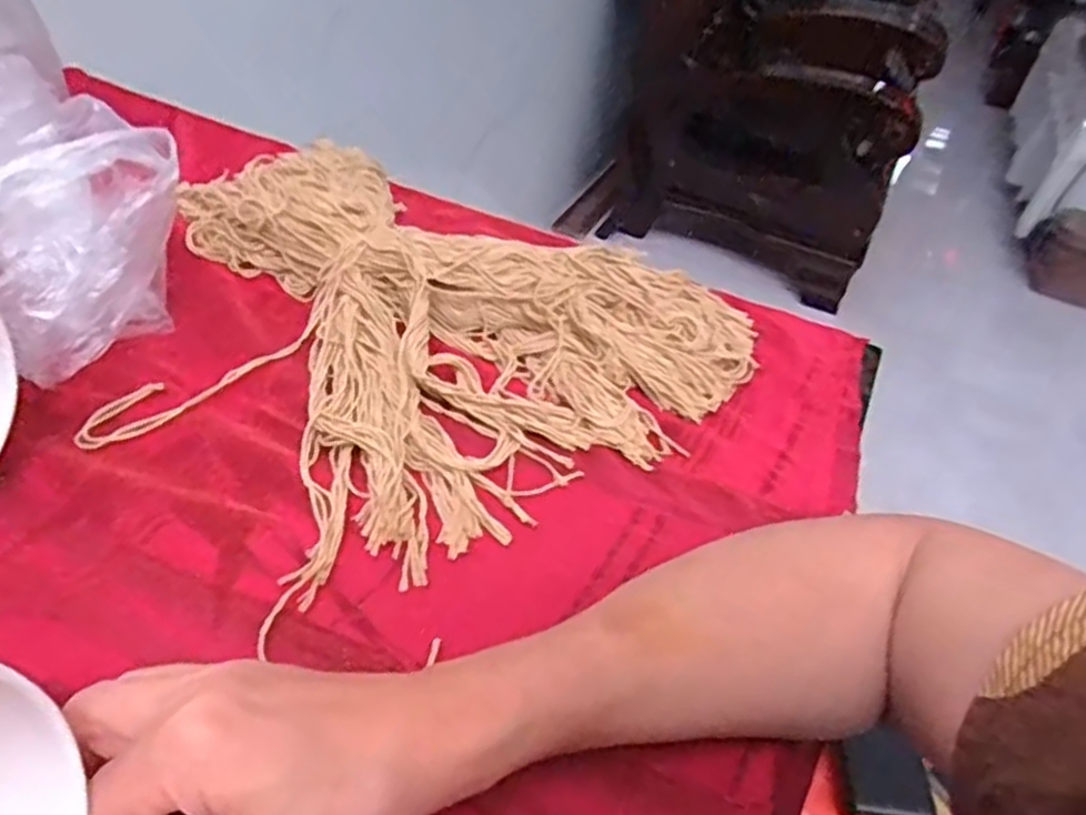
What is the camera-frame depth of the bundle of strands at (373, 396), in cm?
50.2
